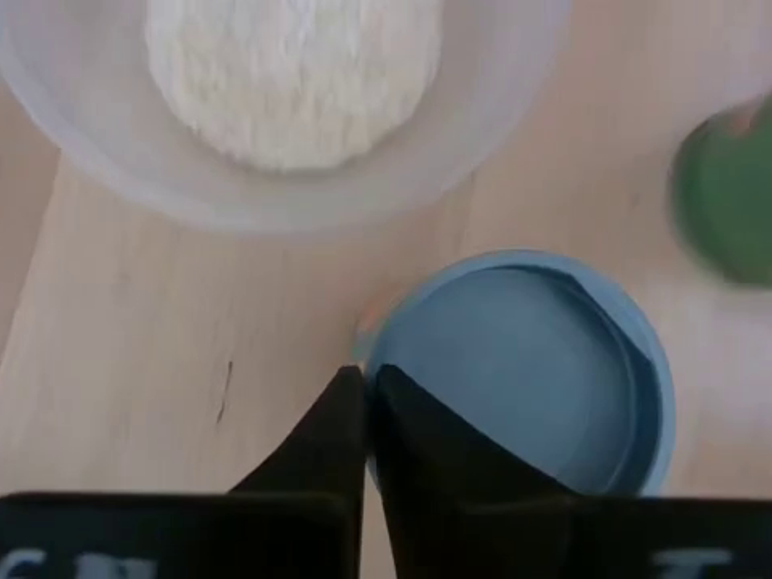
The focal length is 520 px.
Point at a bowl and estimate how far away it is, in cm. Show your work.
Pixel: (521, 336)
Opposite edges: (415, 289), (673, 428)
Size in pixels = sqrt((673 - 415)**2 + (428 - 289)**2) = 293 px
Real size ~ 6.5 cm
Distance from the camera = focal length * real size / size in pixels = 520 * 6.5 / 293 = 11.5 cm
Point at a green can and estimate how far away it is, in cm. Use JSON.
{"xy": [750, 166], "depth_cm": 15.6}
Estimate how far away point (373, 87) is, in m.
0.170
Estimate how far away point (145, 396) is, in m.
0.173
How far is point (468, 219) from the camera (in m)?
0.184
